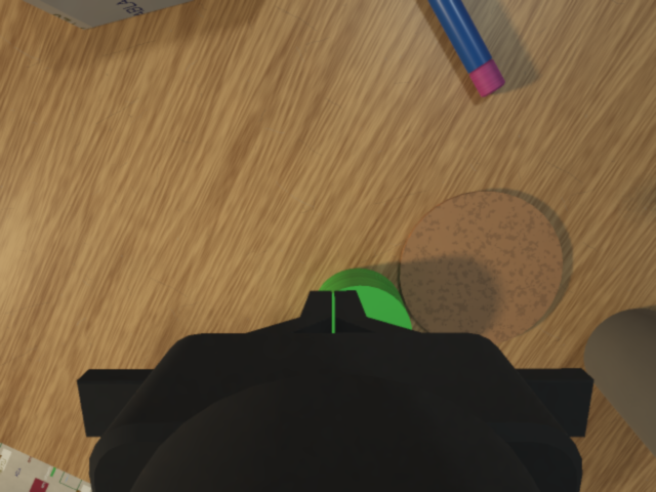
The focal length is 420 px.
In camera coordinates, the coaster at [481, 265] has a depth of 23.9cm.
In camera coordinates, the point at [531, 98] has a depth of 22.3cm.
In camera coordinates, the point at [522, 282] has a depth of 24.0cm.
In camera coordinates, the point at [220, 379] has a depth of 7.4cm.
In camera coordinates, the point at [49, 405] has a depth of 27.0cm.
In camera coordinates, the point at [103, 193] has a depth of 24.0cm.
